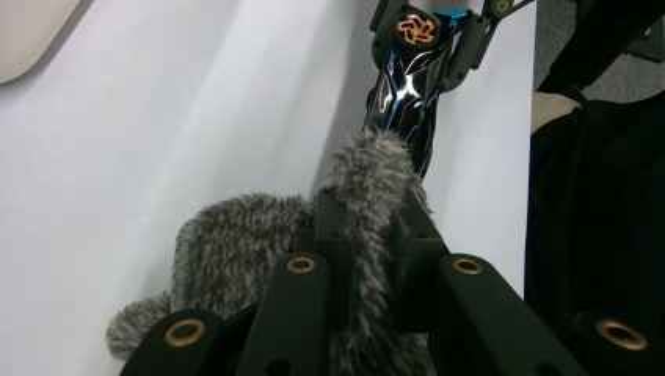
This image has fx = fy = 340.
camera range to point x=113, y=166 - 18.9 cm
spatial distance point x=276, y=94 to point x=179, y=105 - 5.8 cm
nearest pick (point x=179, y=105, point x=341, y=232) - point x=341, y=232
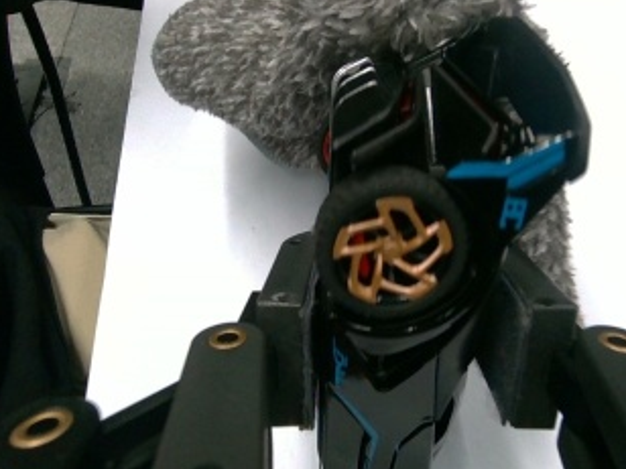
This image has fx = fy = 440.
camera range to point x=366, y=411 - 8.6 cm
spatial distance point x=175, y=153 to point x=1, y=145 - 28.0 cm
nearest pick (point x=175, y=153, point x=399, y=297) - point x=399, y=297
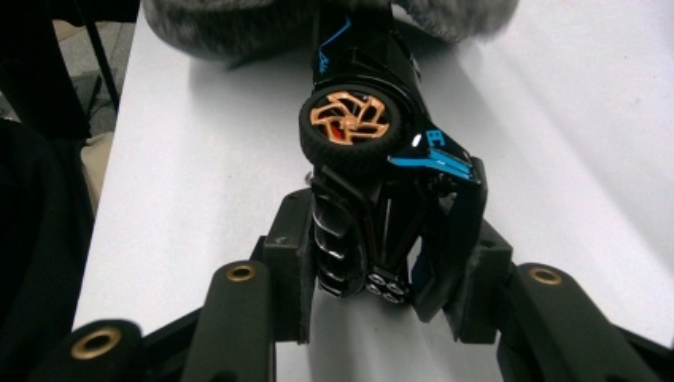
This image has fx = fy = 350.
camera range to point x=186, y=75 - 19.1 cm
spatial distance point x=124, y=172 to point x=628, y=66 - 27.1 cm
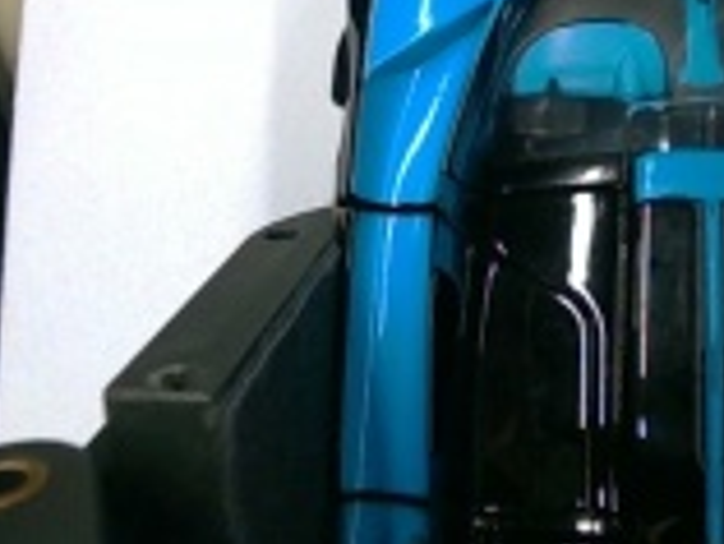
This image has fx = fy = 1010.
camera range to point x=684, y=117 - 6.9 cm
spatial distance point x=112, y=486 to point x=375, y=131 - 3.1 cm
